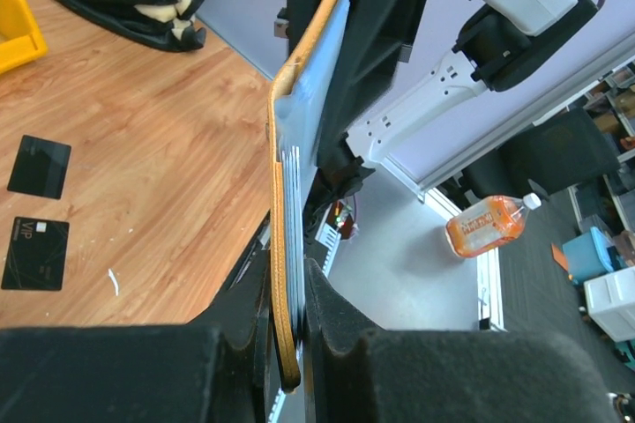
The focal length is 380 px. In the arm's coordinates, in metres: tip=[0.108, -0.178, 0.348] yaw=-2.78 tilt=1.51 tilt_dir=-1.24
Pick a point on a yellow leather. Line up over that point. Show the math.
Yellow leather: pixel (289, 72)
Where the gripper would land: (118, 398)
Gap right in the image ≈ -0.033 m (as if seen from straight overhead; perspective puts the point's pixel right of the landing spot)
Gap up in the image ≈ 0.035 m
Image right, in the arm's axes = (cos(yaw), sin(yaw)) = (cos(-2.78), sin(-2.78)) = (-0.935, -0.354)
Image up, in the arm's axes = (-sin(yaw), cos(yaw)) = (0.354, -0.935)
Move = gap right * image right + gap up * image up = -0.033 * (-0.935, -0.354) + 0.035 * (0.354, -0.935) = (0.043, -0.021) m
Goal = tip + move = (0.108, -0.178) + (0.043, -0.021) = (0.151, -0.199) m
Distance to move = sqrt(0.043^2 + (-0.021)^2) = 0.048 m
Lined up to begin with (within 0.02 m)? 0.048 >= 0.02, so no
